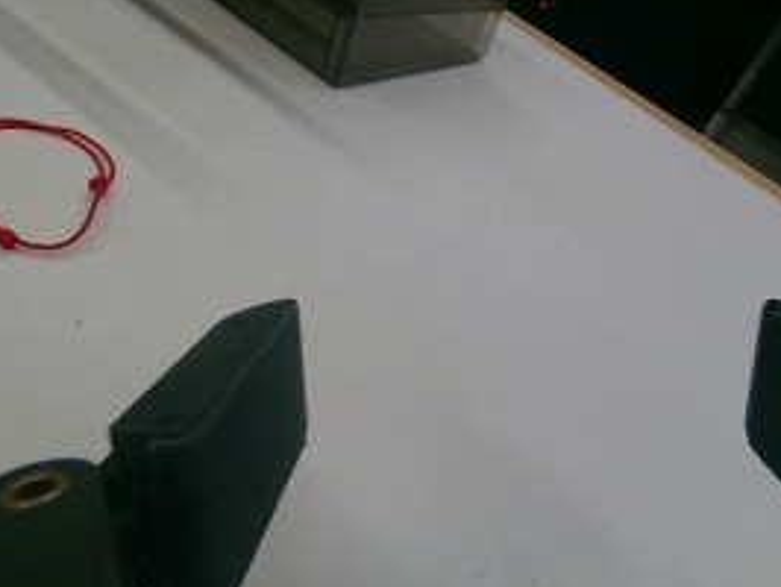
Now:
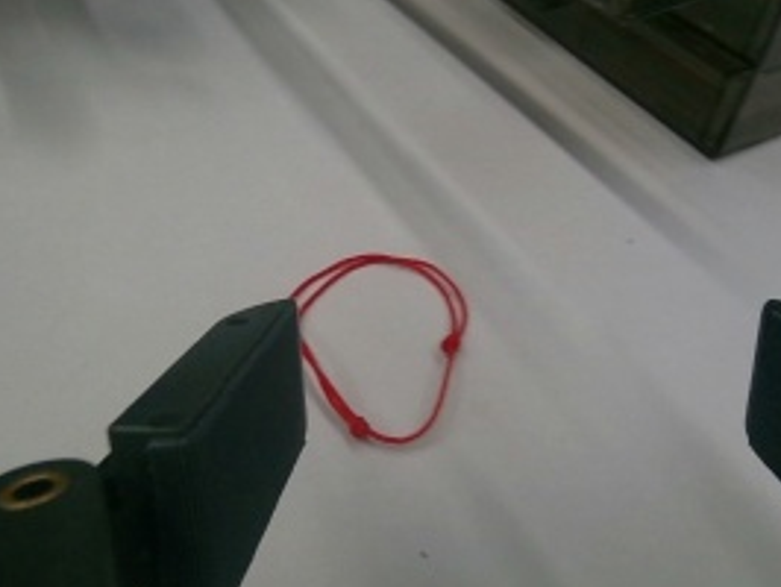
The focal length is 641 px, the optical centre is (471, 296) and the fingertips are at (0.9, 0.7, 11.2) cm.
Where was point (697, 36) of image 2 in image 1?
out of view
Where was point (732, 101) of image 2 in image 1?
[342, 38]
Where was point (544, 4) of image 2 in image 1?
out of view
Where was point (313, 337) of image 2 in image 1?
out of view
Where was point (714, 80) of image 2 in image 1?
[327, 19]
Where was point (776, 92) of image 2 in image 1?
[377, 39]
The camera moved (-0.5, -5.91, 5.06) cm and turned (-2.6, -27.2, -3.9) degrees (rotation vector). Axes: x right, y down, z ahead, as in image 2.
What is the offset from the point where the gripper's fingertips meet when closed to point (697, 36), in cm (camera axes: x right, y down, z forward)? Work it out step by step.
In image 1: out of view, so can't triangulate
Depth ≈ 22.3 cm
Right of the camera = (x - centre x) · depth / focal length = (697 - 471) · 22.3 / 641 = 7.9 cm
Down from the camera = (y - centre y) · depth / focal length = (36 - 296) · 22.3 / 641 = -9.0 cm
From the fingertips = (right, down, depth) - fingertips = (7.9, -9.0, 22.3) - (0.9, 0.7, 11.2) = (7.0, -9.7, 11.1) cm
Between the fingers? no
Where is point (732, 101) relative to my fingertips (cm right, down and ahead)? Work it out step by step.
In image 1: (342, 38)
Lens distortion: small
Without the rotation = (342, 38) rotated by (2.6, 27.2, 3.9) degrees = (673, -2)
Disparity in y = -2 - 101 = -103 px
Pixels from centre = -2 - 296 = -298 px
Depth = (focal length · move down - pixels from centre · move ahead) / disparity = (641 · (-5.91) - (-298) · 5.06) / (-103) = (-3788.31 - (-1507.88)) / (-103) = -2280.43 / (-103) = 22.1 cm
Right of the camera = (x - centre x) · depth / focal length = (732 - 471) · 22.1 / 641 = 9.0 cm
Down from the camera = (y - centre y) · depth / focal length = (101 - 296) · 22.1 / 641 = -6.7 cm
From the fingertips = (right, down, depth) - fingertips = (9.0, -6.7, 22.1) - (0.9, 0.7, 11.2) = (8.1, -7.4, 10.9) cm
Between the fingers? no
